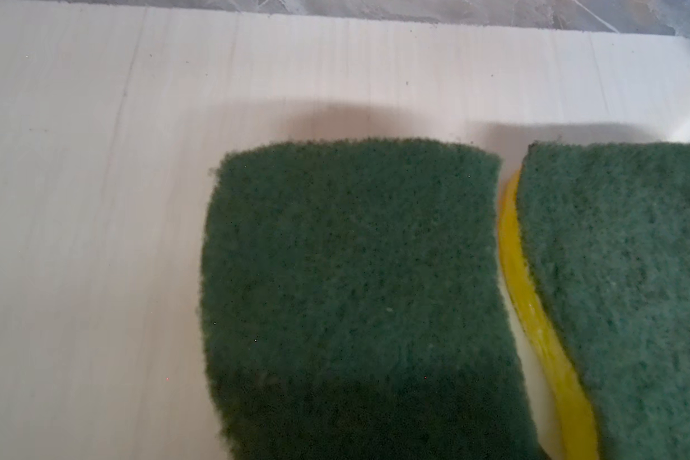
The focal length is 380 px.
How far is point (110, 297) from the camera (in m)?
0.113
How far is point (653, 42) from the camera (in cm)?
16.8
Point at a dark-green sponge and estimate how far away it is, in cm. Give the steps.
Position in the image: (364, 373)
Endpoints: (210, 388), (515, 353)
Apparent span = sqrt((515 - 210)^2 + (388 - 353)^2) = 307 px
True span: about 6.5 cm
Distance from the camera = focal length * true span / apparent span = 380 * 6.5 / 307 = 8.0 cm
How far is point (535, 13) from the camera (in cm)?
26.0
